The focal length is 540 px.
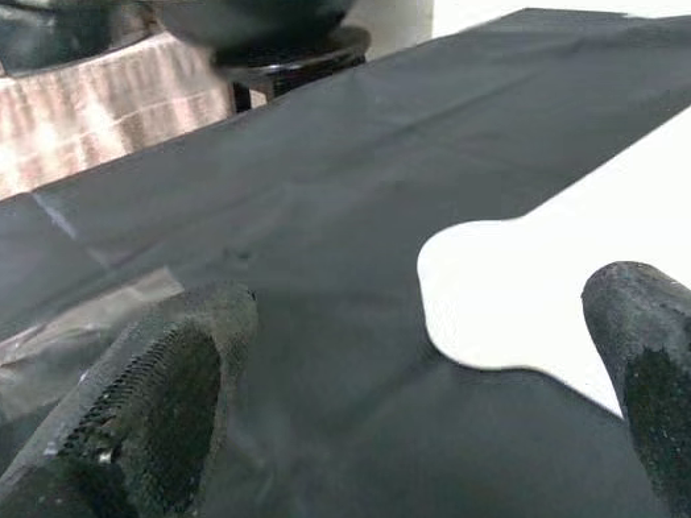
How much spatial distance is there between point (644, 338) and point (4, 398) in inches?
9.50

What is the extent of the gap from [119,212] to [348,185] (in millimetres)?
158

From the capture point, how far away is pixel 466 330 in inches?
8.64

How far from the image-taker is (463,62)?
506 millimetres

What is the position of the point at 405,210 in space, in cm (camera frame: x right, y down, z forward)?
(3.4, -2.8, 30.3)

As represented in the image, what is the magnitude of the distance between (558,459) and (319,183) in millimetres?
229

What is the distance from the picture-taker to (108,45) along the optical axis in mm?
911

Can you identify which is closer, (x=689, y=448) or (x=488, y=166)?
(x=689, y=448)

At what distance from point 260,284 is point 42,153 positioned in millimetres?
788

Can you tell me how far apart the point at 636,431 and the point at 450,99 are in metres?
0.38

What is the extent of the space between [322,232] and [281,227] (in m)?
0.03

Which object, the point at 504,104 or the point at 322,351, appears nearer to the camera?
the point at 322,351

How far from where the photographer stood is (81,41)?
0.88 meters

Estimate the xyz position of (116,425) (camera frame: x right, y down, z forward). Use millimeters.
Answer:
(-26, 19, 64)

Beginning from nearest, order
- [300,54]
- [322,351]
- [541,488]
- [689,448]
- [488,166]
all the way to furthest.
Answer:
[689,448] < [541,488] < [322,351] < [488,166] < [300,54]

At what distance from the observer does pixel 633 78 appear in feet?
1.35

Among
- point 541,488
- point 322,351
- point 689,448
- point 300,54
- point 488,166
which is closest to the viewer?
point 689,448

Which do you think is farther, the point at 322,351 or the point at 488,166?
the point at 488,166

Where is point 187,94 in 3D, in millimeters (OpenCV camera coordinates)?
(-290, -303, 983)

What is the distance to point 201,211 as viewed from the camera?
0.35 meters

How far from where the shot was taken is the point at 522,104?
0.40 m

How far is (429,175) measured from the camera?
33.2 centimetres

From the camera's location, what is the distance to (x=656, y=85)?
15.48 inches
